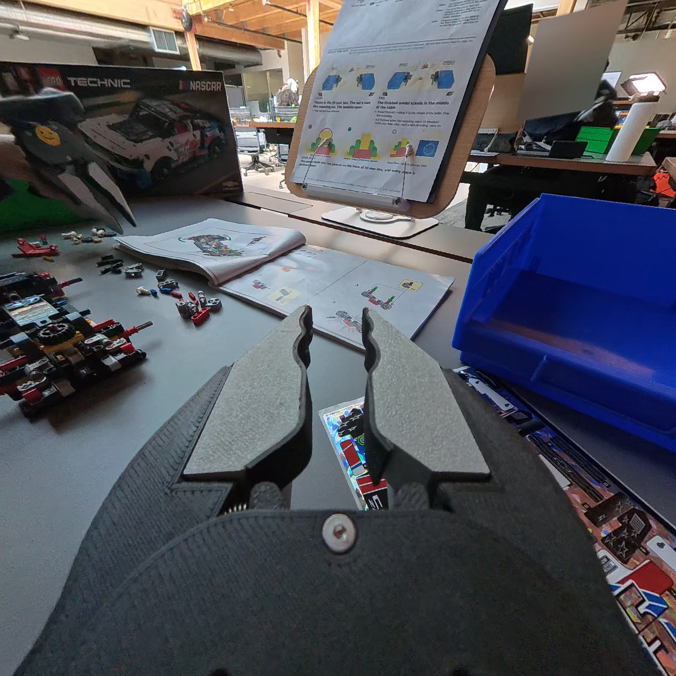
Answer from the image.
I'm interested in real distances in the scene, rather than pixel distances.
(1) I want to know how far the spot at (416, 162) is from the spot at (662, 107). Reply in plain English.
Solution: The 3D distance between the spot at (416, 162) and the spot at (662, 107) comes to 656.9 cm.
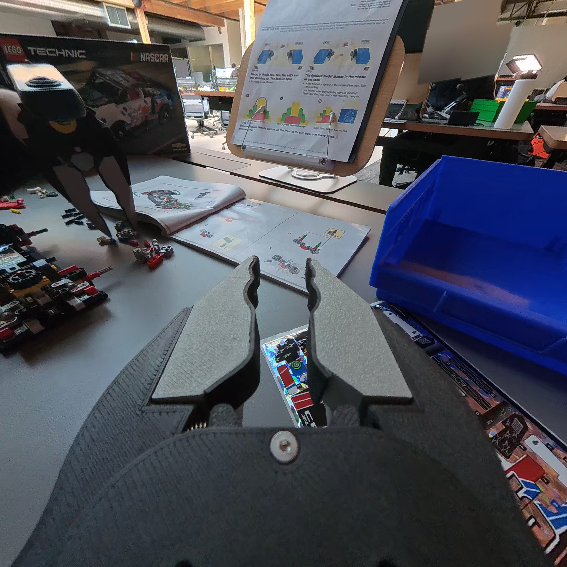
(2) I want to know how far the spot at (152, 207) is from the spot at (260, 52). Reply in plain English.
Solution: The 3D distance between the spot at (152, 207) and the spot at (260, 52) comes to 40.9 cm.
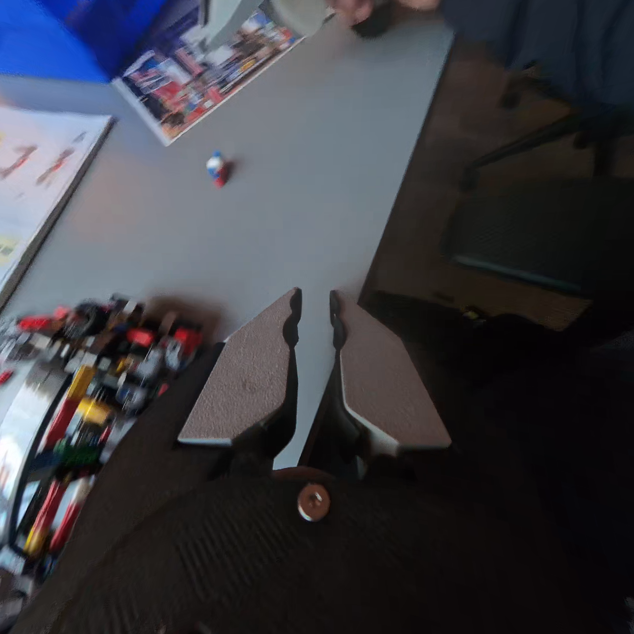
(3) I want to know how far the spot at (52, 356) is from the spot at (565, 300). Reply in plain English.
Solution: The 3D distance between the spot at (52, 356) and the spot at (565, 300) comes to 106.5 cm.
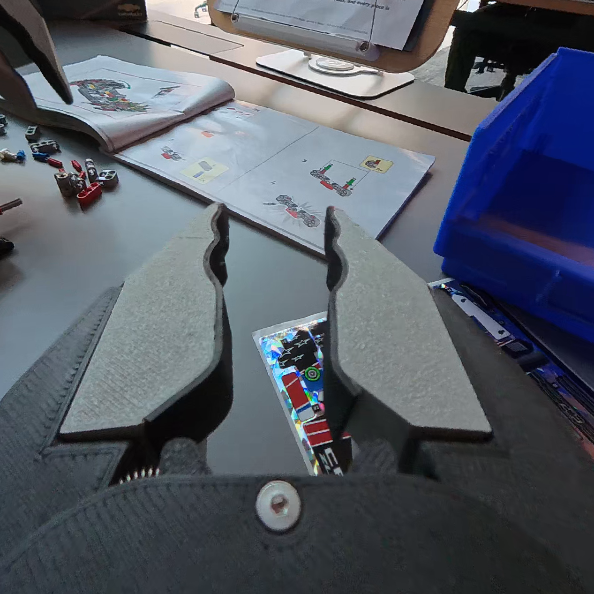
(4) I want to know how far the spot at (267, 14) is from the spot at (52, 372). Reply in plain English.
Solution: The 3D distance between the spot at (267, 14) and the spot at (52, 372) comes to 54.6 cm.
